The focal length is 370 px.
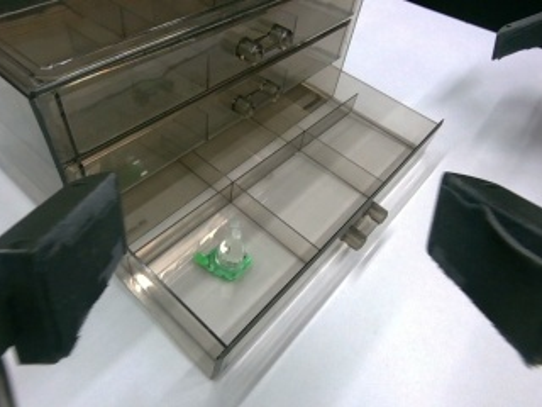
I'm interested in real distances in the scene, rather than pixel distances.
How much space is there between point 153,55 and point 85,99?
31 millimetres

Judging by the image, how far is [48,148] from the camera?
0.125 m

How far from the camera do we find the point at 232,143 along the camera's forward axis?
0.836 feet

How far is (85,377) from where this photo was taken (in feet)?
0.493

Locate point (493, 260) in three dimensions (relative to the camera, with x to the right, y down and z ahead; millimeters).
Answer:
(45, 11, 76)

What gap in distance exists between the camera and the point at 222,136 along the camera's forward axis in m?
0.257

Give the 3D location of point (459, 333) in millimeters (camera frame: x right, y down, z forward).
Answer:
(96, 66, 192)

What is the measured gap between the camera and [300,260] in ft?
0.676

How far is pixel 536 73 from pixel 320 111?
10.25 inches

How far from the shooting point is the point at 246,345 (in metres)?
0.170

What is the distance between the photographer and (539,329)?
6.8 centimetres

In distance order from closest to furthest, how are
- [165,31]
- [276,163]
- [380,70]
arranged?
[165,31], [276,163], [380,70]

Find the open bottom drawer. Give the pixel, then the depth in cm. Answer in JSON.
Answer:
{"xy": [298, 211], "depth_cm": 22.9}

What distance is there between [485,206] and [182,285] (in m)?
0.145

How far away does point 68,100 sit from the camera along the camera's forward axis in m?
0.120

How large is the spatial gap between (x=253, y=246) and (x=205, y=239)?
27 mm

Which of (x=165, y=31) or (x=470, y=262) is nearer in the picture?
(x=470, y=262)

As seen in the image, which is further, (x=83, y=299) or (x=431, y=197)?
(x=431, y=197)
